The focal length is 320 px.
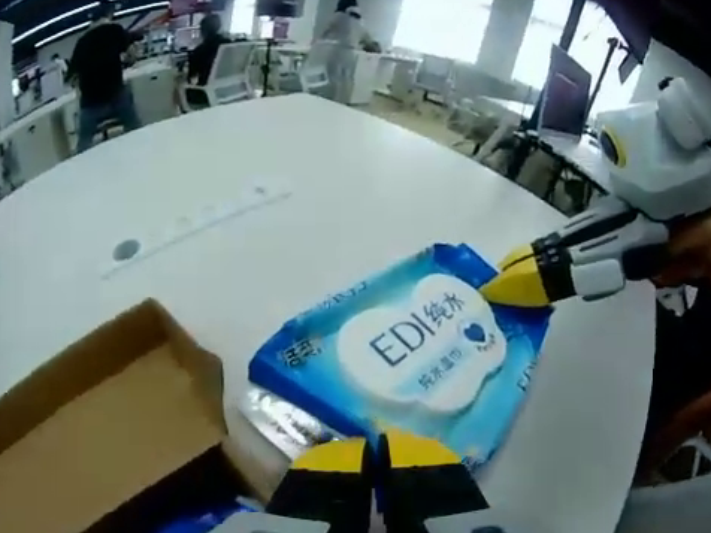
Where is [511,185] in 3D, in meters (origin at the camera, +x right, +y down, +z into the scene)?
(0.333, -0.181, 0.610)

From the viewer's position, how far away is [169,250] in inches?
13.16

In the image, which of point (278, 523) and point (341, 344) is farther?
point (341, 344)

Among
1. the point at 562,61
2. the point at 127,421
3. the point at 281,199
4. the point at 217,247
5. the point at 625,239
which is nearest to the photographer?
the point at 625,239

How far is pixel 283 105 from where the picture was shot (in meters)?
0.84

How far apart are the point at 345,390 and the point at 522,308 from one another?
13.4 cm

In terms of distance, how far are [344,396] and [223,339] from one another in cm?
17.9

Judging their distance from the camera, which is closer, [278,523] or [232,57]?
[278,523]

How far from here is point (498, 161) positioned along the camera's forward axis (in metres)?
2.08

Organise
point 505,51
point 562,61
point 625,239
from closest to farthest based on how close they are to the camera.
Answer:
point 625,239
point 562,61
point 505,51

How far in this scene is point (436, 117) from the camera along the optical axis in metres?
3.90

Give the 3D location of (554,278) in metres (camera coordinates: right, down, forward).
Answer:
(0.115, 0.005, 0.157)

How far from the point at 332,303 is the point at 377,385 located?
47mm

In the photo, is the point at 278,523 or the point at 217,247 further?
the point at 217,247

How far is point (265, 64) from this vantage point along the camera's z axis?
2999 millimetres

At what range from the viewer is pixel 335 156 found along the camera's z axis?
0.57 m

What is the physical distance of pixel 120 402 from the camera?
0.591 feet

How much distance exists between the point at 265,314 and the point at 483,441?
0.22 meters

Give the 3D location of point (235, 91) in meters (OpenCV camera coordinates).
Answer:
(-0.985, -1.427, 2.151)

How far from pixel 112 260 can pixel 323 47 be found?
2.99 meters

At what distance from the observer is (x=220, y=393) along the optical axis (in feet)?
0.41

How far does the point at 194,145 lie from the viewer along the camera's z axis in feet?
1.88

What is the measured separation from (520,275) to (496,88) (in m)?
4.54
